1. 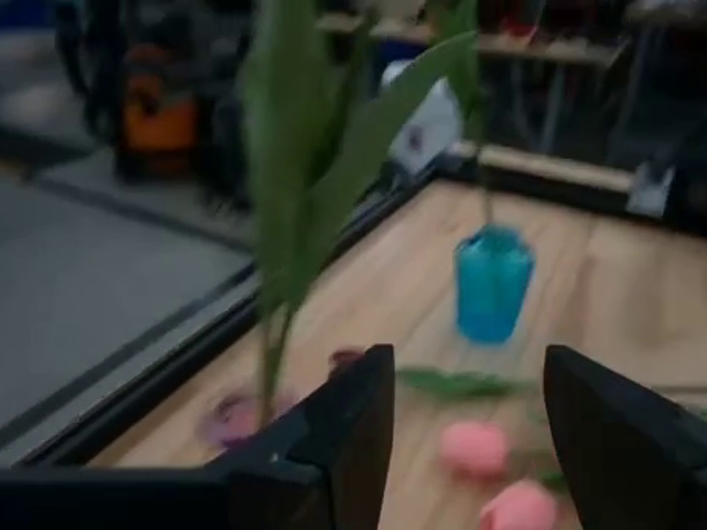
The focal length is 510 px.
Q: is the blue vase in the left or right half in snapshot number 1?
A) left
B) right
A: B)
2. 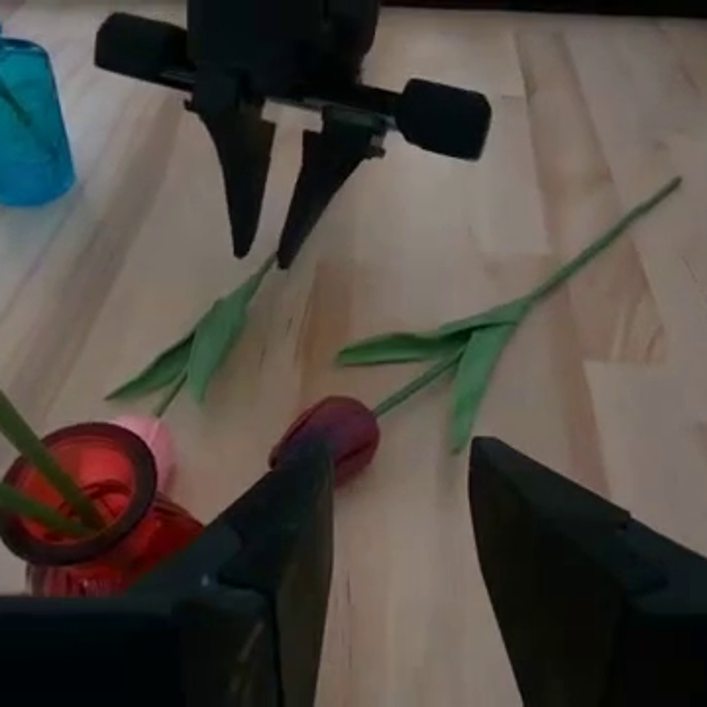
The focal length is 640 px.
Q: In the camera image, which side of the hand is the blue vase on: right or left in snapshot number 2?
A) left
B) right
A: A)
